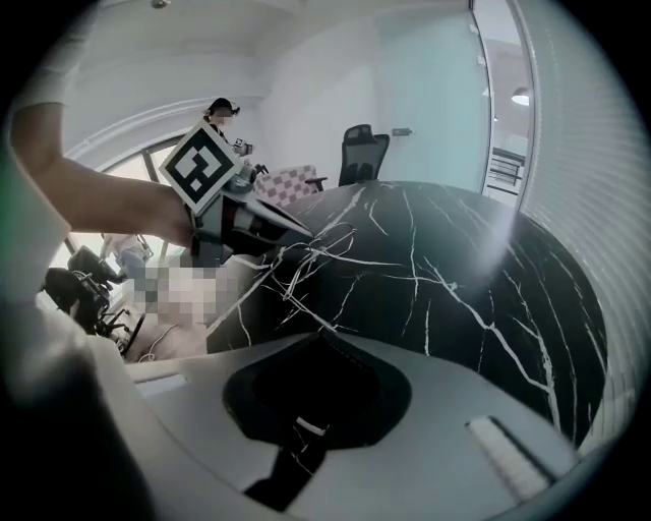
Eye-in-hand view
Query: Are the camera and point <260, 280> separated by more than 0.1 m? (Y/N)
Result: Y
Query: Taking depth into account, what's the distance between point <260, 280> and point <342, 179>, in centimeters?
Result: 157.7 cm
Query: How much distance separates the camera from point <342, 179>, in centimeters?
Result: 150.7 cm
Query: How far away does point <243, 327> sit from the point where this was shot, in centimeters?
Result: 14.8 cm
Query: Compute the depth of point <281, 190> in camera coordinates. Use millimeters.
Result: 1310 mm
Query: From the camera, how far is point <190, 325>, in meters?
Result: 0.153 m
